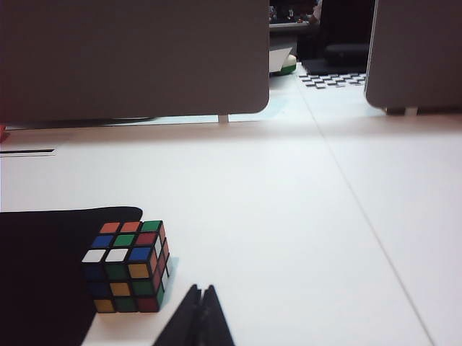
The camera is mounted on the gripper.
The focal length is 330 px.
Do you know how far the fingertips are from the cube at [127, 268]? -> I estimate 0.193 meters.
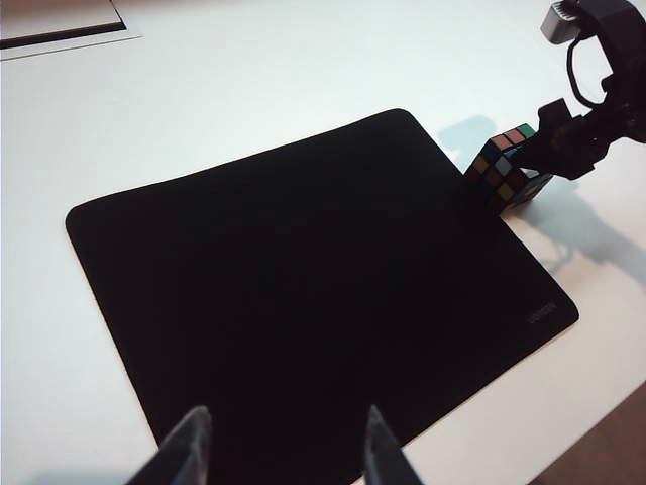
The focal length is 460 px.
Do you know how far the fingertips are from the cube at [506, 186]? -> I estimate 0.410 meters.
